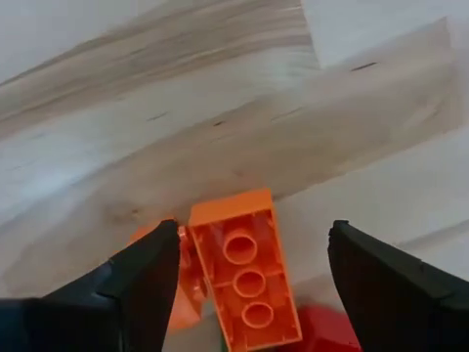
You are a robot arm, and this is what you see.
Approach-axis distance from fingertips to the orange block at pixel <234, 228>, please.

8 millimetres.

